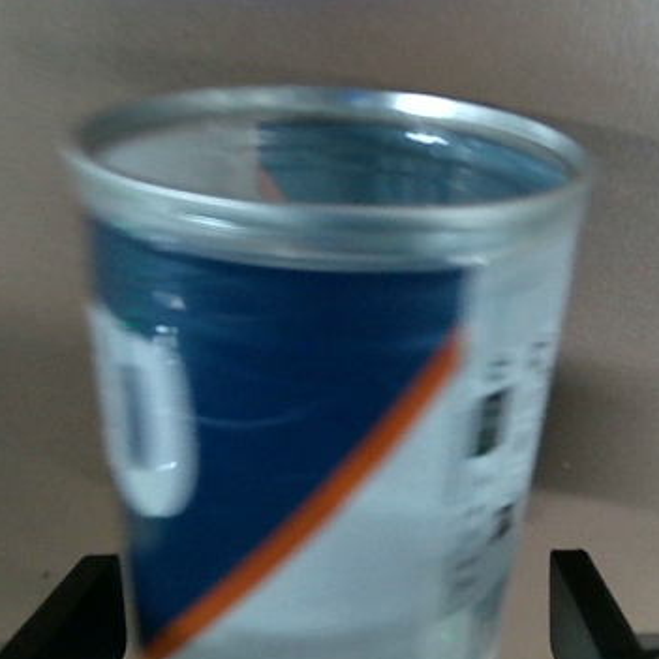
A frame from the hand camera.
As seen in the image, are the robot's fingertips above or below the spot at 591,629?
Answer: above
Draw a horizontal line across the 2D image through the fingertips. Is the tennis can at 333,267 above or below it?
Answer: above
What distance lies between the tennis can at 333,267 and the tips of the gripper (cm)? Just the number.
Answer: 9.4
